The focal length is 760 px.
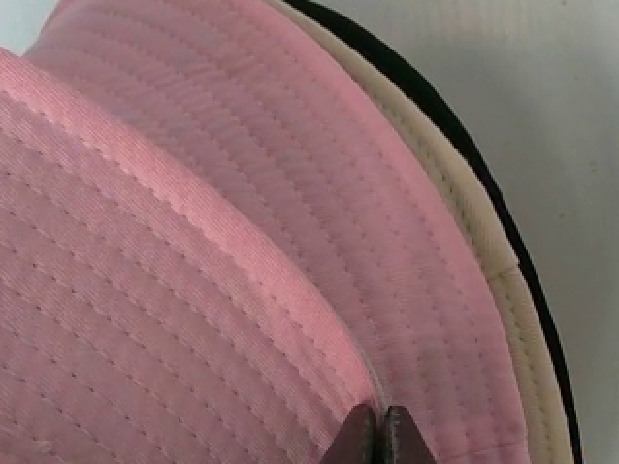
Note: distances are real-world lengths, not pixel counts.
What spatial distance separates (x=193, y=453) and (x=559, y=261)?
14.9 centimetres

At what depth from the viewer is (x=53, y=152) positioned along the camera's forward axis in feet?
0.530

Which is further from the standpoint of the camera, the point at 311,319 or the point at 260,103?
the point at 260,103

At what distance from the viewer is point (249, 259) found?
0.503ft

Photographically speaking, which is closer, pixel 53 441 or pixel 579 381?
pixel 53 441

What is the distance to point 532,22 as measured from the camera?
10.12 inches

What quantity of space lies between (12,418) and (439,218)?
102 mm

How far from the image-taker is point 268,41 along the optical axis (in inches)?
6.94

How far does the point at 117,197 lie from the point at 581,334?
163 mm

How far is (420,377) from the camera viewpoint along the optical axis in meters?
0.156

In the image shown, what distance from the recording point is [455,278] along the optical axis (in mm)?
160

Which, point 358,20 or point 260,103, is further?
point 358,20

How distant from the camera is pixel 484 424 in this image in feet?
0.508

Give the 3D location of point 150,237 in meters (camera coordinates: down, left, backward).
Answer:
(0.002, 0.032, -0.158)

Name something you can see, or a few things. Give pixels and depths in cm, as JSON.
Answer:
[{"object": "top pink brim", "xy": [249, 245], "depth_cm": 15.3}]

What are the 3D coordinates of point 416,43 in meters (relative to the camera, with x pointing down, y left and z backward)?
(-0.070, -0.039, -0.292)

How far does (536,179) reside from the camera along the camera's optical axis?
25.9 centimetres

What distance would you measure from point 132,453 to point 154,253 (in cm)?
4.3
